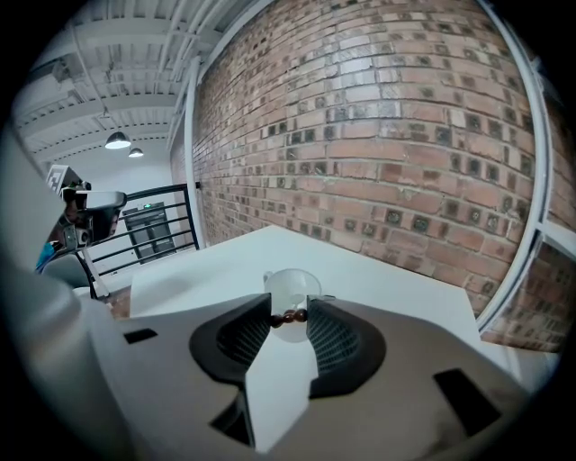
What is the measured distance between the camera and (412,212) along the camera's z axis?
29.8cm

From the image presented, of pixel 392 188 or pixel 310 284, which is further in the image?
pixel 392 188

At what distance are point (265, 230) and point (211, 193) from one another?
3.354ft

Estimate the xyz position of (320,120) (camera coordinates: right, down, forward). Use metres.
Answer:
(0.118, -0.381, 0.401)

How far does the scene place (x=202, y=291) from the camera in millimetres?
276

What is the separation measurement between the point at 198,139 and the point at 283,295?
194.9 cm

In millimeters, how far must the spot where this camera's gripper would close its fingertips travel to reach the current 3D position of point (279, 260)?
308

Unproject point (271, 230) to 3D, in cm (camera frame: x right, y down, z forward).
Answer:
(-7.9, 1.3, 64.1)

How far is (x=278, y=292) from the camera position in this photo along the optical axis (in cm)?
20.3

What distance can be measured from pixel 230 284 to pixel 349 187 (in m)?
0.45

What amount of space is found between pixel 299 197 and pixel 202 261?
431 millimetres

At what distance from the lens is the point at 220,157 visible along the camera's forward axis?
0.96 meters

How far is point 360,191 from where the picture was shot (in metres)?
0.39

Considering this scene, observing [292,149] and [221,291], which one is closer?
[221,291]

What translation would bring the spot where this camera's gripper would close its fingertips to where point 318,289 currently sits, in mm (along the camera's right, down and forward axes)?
(53, 41, 85)

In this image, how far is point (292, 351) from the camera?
16.8 cm

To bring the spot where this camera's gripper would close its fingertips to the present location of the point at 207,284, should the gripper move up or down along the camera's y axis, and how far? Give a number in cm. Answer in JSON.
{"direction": "down", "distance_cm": 9.3}

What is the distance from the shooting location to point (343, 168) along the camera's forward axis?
1.330 feet

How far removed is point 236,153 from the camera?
80.0 centimetres

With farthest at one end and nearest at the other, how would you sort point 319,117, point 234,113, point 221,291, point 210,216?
point 210,216
point 234,113
point 319,117
point 221,291

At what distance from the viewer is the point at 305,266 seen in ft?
1.25

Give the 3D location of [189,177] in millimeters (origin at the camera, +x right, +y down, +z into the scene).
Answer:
(-1068, -537, 1234)

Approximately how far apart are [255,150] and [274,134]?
0.17 metres

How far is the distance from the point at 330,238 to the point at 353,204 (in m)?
0.15

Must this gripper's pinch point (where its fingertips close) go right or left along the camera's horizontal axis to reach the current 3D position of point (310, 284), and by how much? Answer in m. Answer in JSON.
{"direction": "right", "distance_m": 0.043}

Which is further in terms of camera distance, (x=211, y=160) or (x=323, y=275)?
(x=211, y=160)

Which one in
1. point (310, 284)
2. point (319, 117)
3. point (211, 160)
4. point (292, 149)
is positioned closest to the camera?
point (310, 284)
